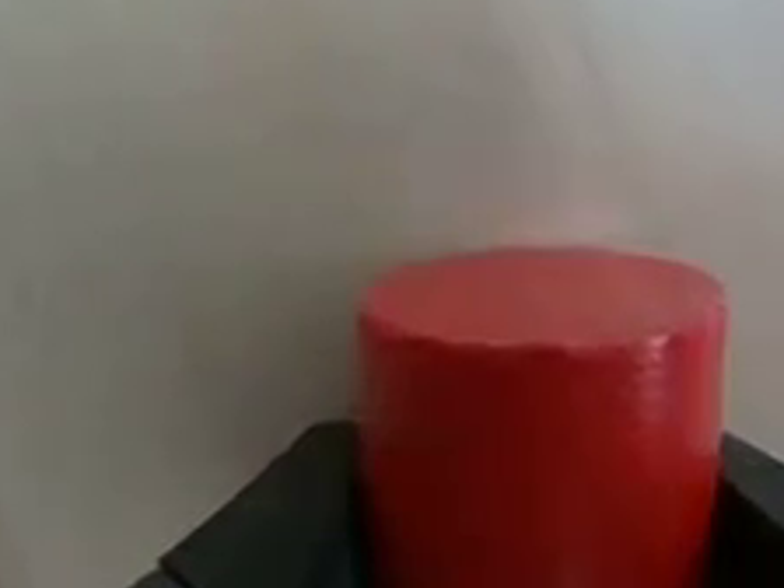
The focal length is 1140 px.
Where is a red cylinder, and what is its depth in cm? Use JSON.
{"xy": [537, 414], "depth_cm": 7.7}
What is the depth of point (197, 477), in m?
0.11
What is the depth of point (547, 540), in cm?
7.9
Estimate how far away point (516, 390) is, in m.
0.08
